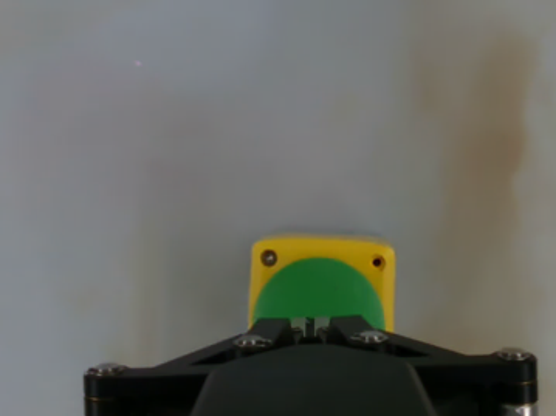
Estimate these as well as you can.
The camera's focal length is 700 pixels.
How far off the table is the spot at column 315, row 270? 9.1 cm
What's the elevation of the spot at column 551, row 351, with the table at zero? 0.0 cm
